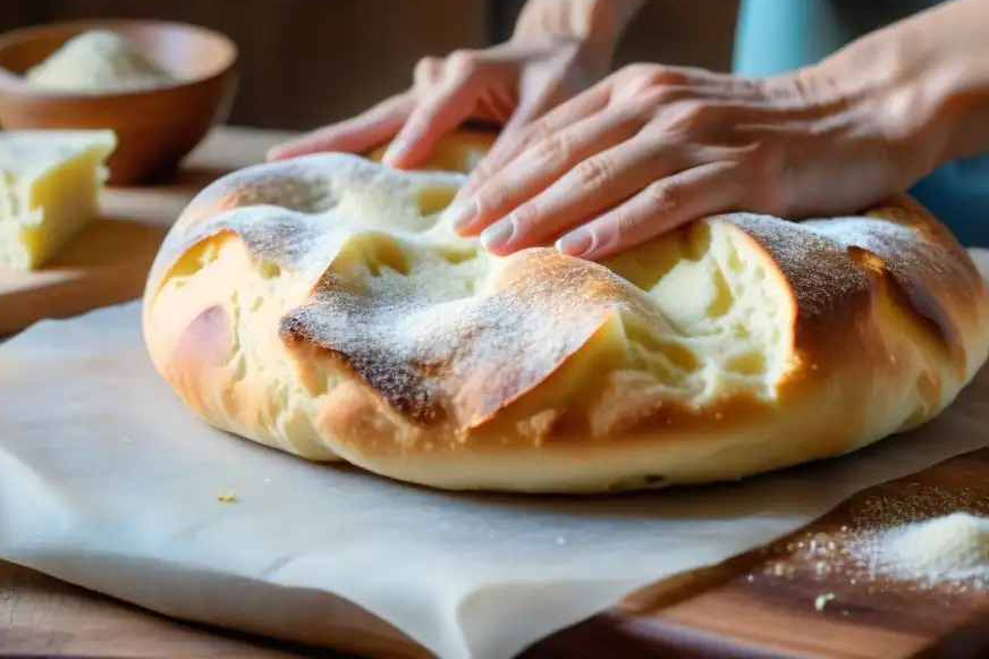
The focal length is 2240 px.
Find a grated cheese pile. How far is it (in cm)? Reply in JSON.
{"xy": [99, 66], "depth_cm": 110.9}
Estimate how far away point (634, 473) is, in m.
0.767
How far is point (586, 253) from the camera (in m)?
0.829
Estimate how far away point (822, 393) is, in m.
0.776
